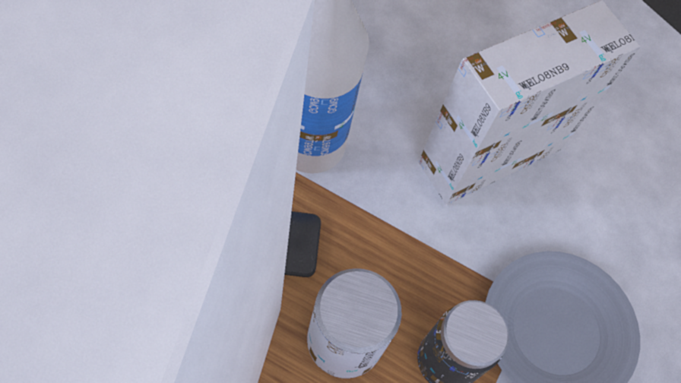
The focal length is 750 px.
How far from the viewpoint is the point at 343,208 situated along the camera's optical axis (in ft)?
2.597

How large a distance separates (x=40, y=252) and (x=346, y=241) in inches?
21.01

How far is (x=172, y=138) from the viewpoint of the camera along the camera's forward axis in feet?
0.912

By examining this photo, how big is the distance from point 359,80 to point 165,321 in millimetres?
466

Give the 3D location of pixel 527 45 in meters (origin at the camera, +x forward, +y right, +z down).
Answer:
(0.662, 0.164, -0.128)

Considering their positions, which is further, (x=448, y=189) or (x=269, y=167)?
(x=448, y=189)

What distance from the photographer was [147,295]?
252 mm

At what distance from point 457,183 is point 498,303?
12.6 cm

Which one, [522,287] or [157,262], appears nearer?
[157,262]

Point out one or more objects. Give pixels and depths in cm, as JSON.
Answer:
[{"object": "jar", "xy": [464, 343], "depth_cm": 62.9}, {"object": "plate", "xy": [565, 321], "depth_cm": 75.9}, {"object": "can", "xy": [353, 322], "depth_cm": 62.7}, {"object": "box", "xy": [524, 99], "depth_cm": 63.8}]

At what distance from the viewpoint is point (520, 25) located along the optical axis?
0.922 meters

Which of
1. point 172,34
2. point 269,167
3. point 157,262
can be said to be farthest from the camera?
point 269,167

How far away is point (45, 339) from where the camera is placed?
0.242 meters

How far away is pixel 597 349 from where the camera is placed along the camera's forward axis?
750 mm

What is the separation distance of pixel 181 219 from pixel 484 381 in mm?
533

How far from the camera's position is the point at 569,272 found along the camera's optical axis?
0.773m

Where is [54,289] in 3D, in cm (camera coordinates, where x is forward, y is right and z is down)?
(25.0, -9.5, 3.3)

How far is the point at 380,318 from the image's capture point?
630mm
